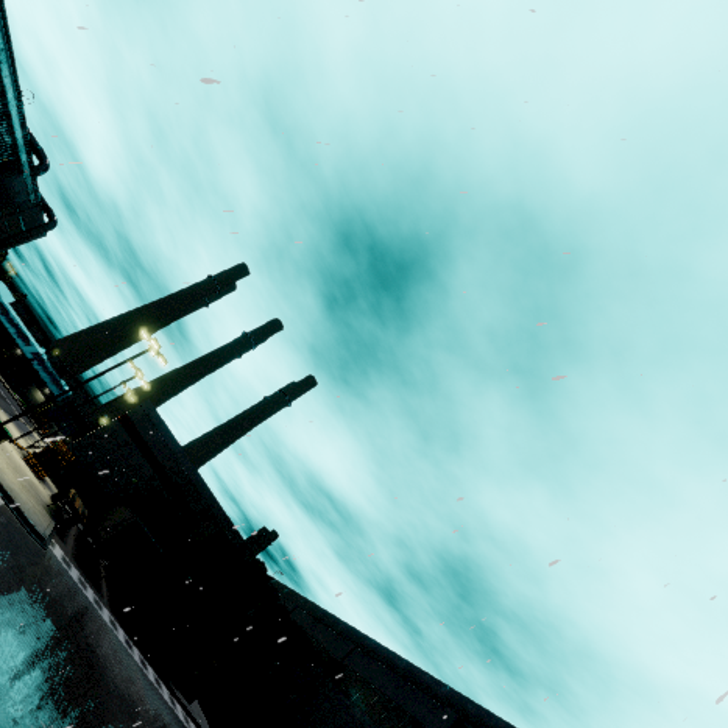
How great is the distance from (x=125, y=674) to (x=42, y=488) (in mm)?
19972

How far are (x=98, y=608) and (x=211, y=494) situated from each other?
84.5 feet

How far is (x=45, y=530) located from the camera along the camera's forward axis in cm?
2425

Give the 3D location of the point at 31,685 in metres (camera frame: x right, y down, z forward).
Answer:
(-7.59, 7.38, 10.86)

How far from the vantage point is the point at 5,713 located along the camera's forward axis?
29.2 feet

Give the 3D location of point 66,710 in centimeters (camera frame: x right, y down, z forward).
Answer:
(-735, 859, 1169)

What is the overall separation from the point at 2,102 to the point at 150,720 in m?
21.7

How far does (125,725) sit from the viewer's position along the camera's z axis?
50.2ft

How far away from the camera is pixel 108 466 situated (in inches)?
1857

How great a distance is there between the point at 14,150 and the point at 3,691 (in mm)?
9982

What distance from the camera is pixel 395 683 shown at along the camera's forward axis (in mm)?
27624

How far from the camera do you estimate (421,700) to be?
25446mm

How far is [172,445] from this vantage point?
49985 millimetres

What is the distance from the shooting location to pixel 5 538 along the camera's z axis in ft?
57.6

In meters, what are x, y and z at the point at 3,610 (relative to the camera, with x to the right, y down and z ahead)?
(-9.34, 6.44, 12.50)

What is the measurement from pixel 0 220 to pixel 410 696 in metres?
64.4

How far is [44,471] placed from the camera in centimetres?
3795
